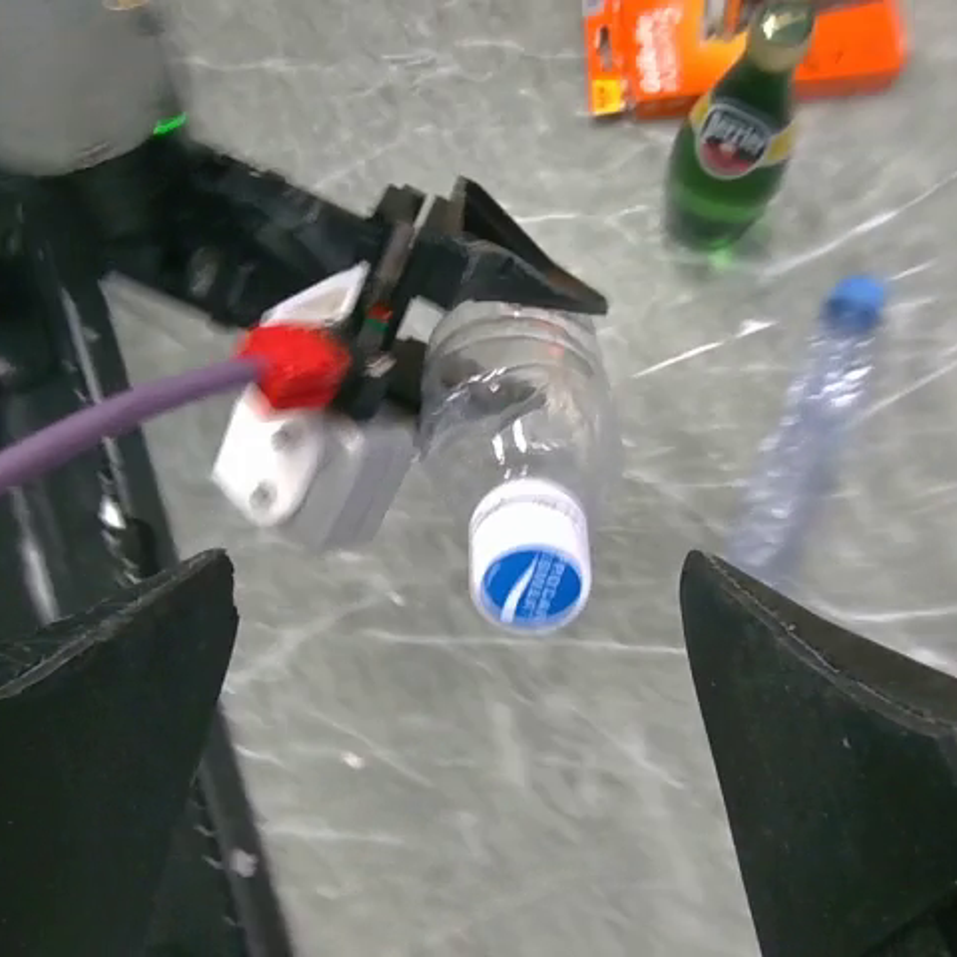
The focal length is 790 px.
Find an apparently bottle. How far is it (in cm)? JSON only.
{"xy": [794, 473], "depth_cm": 50.3}
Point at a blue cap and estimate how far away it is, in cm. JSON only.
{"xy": [856, 304], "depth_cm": 48.4}
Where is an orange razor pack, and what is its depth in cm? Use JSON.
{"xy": [656, 54], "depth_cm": 52.8}
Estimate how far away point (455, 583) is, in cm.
51.4
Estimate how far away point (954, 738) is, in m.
0.063
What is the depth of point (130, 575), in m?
0.536
